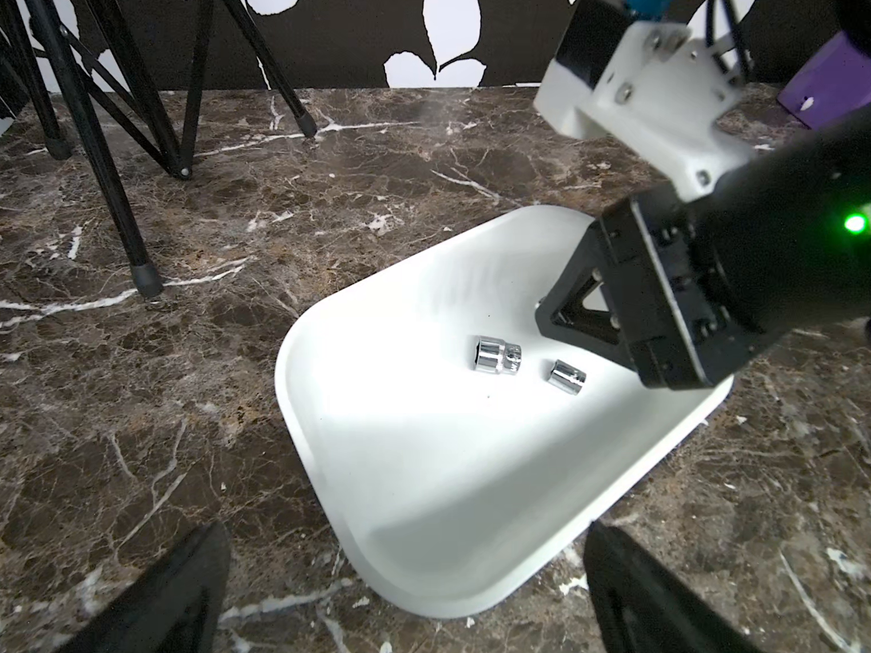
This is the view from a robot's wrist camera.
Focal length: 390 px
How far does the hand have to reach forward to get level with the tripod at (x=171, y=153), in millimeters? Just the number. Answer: 319
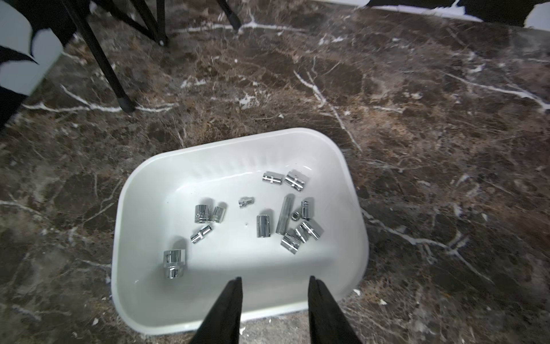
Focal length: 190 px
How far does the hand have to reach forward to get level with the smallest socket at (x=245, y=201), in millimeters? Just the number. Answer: 153
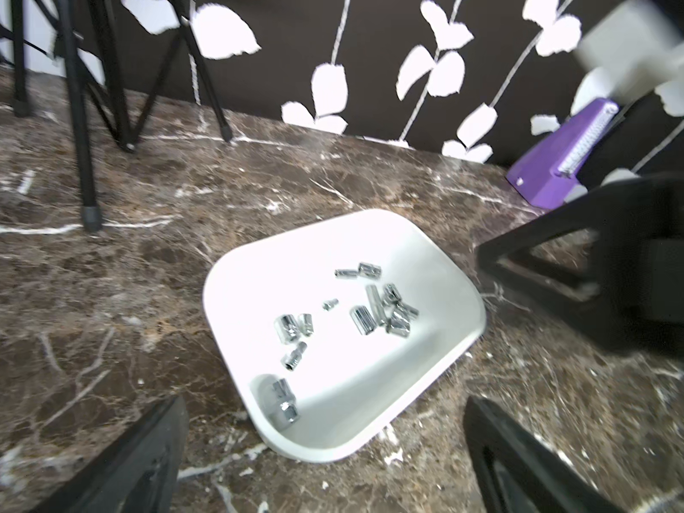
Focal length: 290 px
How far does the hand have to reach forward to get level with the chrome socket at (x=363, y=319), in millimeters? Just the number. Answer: 178
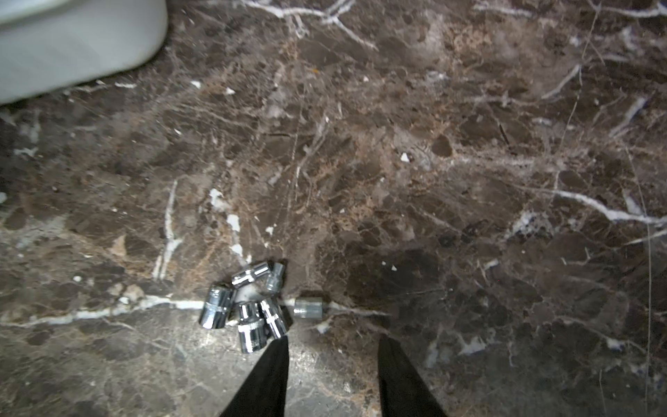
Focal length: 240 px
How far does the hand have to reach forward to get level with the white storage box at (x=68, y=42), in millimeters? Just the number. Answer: 119
